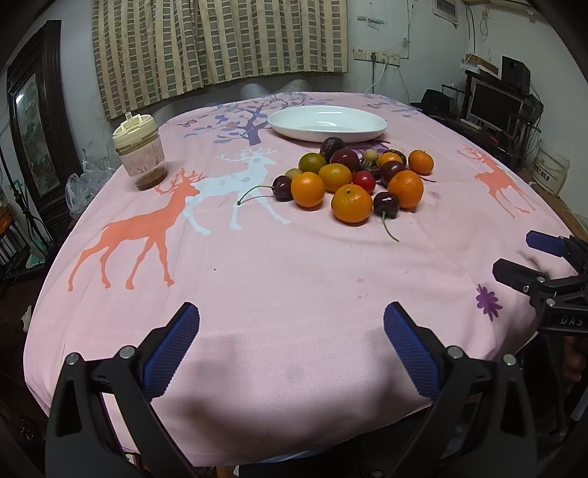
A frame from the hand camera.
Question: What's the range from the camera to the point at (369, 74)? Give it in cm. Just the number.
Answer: 106.2

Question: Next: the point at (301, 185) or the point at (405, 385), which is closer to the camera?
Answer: point at (405, 385)

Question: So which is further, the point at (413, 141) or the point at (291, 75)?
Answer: point at (291, 75)

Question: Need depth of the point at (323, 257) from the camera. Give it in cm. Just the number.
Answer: 19.5

